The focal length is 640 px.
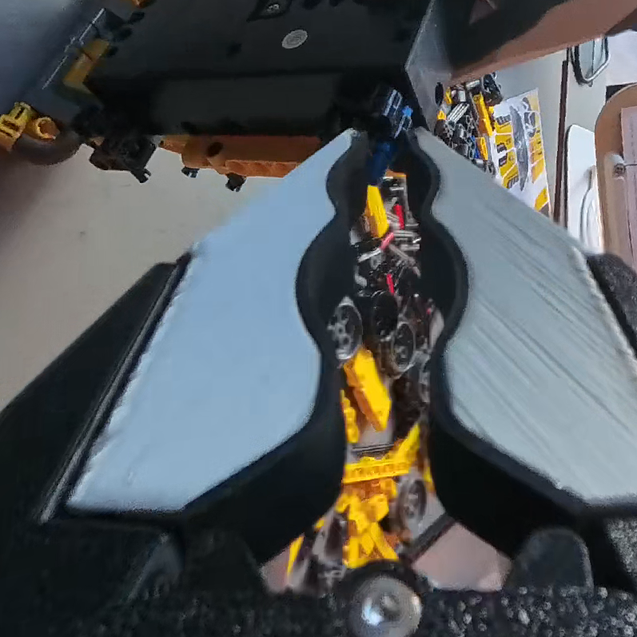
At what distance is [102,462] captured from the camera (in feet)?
0.243

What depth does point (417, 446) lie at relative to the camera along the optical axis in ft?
1.441

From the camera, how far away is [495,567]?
571 millimetres

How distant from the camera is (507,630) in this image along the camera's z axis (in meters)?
0.055

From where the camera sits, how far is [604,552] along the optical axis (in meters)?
0.063

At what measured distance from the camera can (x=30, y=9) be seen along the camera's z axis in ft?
0.725

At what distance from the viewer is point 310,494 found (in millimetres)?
77

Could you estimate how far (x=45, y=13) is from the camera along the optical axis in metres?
0.225
